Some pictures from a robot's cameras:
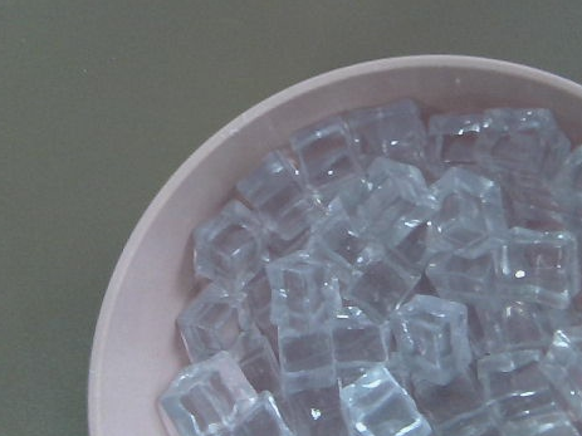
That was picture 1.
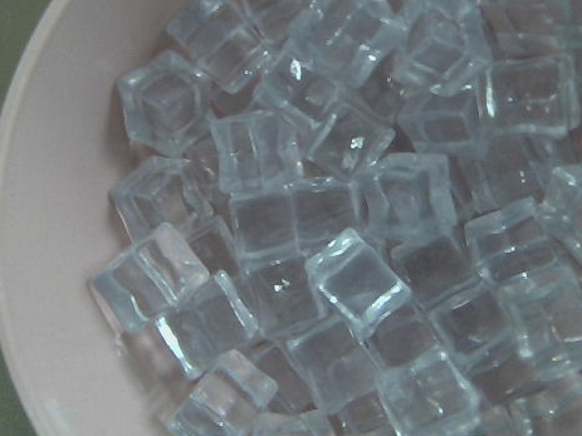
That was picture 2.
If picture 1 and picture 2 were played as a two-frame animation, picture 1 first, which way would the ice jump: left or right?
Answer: Left
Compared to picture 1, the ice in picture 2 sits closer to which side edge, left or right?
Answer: Left
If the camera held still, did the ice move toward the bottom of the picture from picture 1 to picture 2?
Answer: No
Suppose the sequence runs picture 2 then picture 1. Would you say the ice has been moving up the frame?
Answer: No
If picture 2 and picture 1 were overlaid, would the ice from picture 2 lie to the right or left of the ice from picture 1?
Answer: Left
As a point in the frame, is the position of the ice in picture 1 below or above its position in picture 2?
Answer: Below
